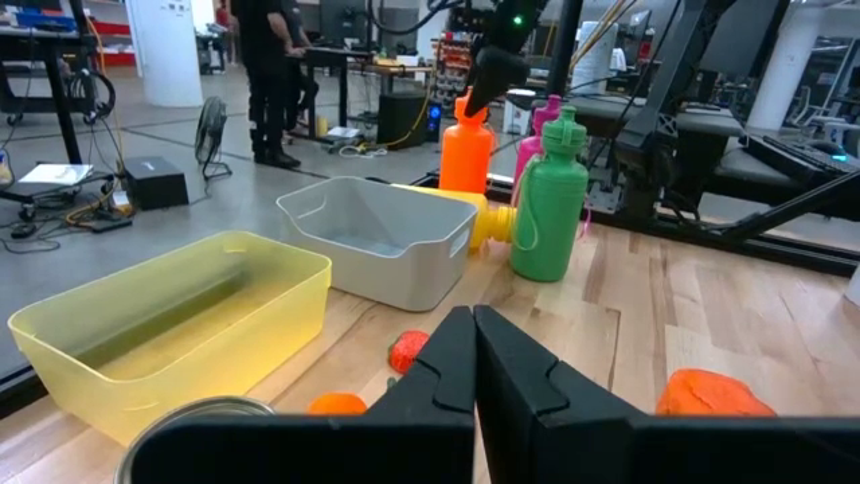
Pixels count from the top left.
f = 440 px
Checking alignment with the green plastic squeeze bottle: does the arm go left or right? To bring the tool in line with the green plastic squeeze bottle, nudge it right.
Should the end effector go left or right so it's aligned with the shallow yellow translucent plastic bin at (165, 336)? In the photo, the shallow yellow translucent plastic bin is found to the left of the gripper.
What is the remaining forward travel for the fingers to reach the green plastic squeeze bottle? Moving straight along its axis, the tool tip reaches the level of the green plastic squeeze bottle after 36.6 centimetres.
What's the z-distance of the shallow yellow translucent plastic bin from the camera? Relative to the camera, the shallow yellow translucent plastic bin sits at a depth of 36.0 centimetres.
